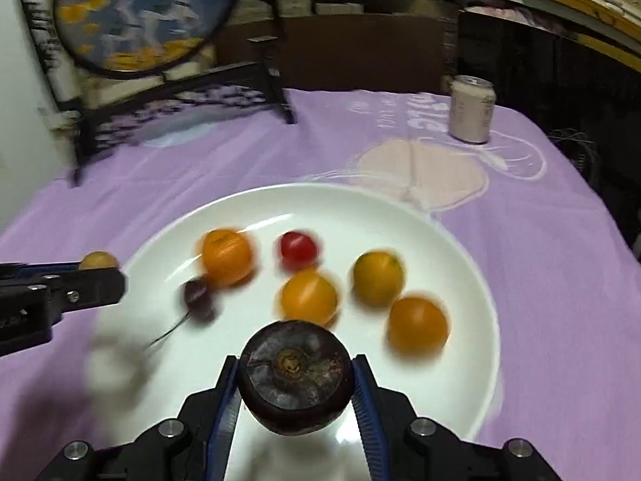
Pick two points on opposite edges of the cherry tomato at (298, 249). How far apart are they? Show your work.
Physical size ≈ 2.8 cm
Opposite edges: (279, 256), (317, 243)
Size in the image = √((317 − 279)² + (256 − 243)²) = 40 px
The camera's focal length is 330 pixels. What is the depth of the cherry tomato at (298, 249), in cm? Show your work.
Depth = focal length × physical size / size in the image = 330 × 2.8 / 40 = 23.1 cm
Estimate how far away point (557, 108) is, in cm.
147.9
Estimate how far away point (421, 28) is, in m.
0.804
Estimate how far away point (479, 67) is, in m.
2.479
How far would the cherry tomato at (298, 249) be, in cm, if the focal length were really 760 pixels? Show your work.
Depth = focal length × physical size / size in the image = 760 × 2.8 / 40 = 53.2 cm
